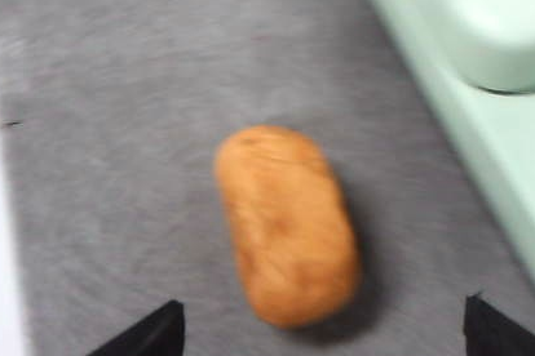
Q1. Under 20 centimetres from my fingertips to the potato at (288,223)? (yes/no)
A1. Yes

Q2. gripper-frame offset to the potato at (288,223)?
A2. Left: 1.4 centimetres / down: 2.8 centimetres / forward: 10.4 centimetres

